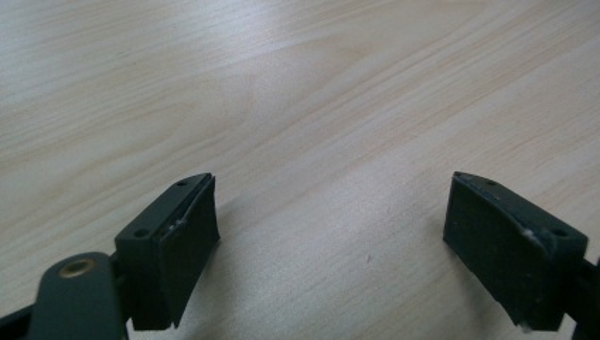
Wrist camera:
the spot at x=30, y=214 observed depth (centimetres)	11.4
camera depth of the spot at x=436, y=189 (centimetres)	11.9
deeper of the spot at x=84, y=75 and the spot at x=375, y=272	spot at x=84, y=75
straight-line distance the spot at x=327, y=326 to the spot at x=82, y=21 (centimetres)	19.3
the spot at x=327, y=326 observed depth (centimetres)	9.8
